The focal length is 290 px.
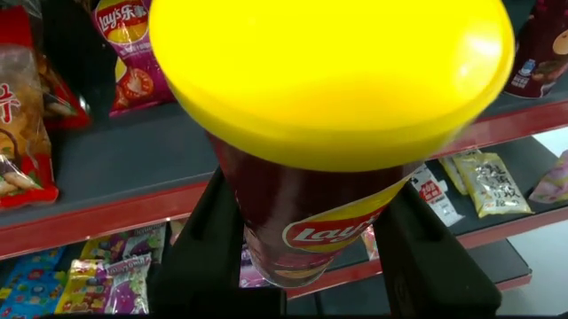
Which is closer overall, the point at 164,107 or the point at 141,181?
the point at 141,181

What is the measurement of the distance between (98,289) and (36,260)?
203mm

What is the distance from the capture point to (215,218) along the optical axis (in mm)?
83

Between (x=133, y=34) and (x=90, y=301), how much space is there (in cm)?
61.2

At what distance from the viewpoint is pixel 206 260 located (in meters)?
0.07

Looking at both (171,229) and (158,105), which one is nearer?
(158,105)

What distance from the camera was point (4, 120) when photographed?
349 mm

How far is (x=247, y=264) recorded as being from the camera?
67.3cm

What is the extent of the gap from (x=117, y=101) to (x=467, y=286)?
496 millimetres

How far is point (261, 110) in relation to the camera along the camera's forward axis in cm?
4.5

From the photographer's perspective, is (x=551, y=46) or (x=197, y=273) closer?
(x=197, y=273)

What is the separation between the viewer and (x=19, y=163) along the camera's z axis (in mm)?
343

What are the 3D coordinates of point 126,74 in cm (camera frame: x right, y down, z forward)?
(-23.4, -13.4, 42.4)

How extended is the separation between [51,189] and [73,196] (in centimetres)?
2.8

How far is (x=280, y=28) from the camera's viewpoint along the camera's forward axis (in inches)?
1.95

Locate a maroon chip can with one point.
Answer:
(328, 177)

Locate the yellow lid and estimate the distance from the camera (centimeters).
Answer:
(328, 72), 4.6 centimeters

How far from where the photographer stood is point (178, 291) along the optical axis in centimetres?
6.5

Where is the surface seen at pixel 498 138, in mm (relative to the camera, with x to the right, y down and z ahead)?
(275, -35, 372)
